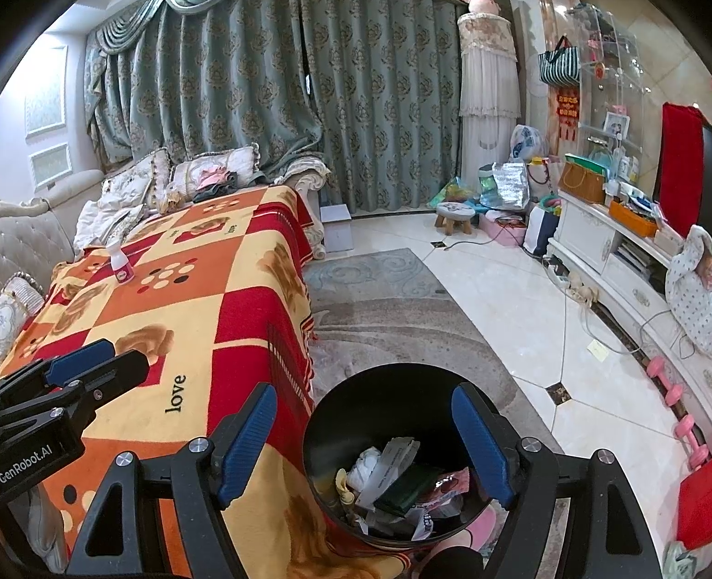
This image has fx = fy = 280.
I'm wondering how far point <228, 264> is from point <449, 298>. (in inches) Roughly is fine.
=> Approximately 30 inches
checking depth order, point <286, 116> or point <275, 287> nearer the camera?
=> Point <275, 287>
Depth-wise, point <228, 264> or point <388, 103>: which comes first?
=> Point <228, 264>
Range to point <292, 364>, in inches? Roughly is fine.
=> Approximately 13 inches
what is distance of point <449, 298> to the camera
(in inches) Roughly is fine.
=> Approximately 38 inches
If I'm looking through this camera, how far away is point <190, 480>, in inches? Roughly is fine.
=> Approximately 2 inches
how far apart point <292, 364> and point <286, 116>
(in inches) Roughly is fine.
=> Approximately 56 inches
